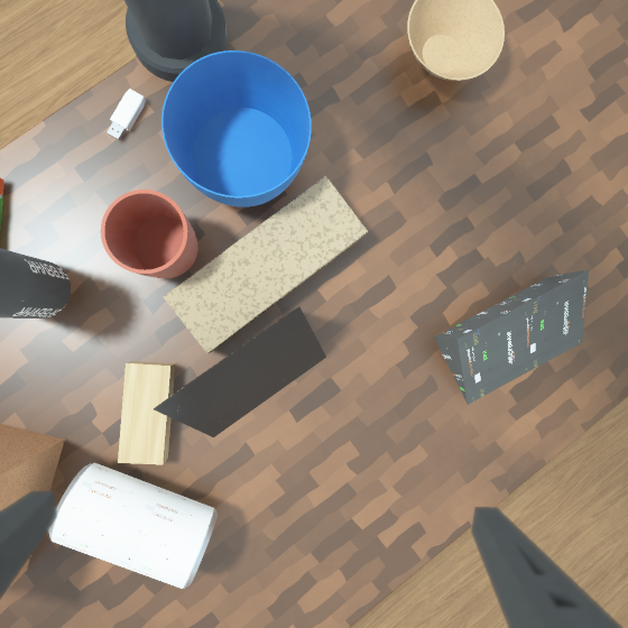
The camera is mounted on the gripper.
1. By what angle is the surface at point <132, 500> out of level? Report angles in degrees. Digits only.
53
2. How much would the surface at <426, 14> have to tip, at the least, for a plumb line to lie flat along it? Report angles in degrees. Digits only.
34
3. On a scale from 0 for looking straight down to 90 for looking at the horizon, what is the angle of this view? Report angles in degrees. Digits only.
5
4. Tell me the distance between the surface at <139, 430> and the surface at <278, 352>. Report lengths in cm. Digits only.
14.7
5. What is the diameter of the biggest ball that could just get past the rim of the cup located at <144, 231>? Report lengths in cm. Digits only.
6.0
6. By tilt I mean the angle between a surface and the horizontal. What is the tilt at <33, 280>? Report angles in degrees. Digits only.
90
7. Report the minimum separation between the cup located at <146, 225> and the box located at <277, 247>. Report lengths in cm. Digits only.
0.9
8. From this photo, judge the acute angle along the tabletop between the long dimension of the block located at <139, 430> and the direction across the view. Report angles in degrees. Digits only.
86
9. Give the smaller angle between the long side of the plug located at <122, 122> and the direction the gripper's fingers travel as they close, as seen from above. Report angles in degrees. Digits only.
64
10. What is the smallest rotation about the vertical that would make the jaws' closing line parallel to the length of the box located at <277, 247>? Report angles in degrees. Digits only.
40
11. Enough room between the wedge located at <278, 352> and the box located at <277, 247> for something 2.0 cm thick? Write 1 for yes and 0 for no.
0
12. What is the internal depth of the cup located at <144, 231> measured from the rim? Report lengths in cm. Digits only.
6.8
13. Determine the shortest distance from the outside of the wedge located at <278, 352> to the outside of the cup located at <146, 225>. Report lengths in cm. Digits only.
8.4
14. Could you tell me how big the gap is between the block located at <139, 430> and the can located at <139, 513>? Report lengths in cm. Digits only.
0.6
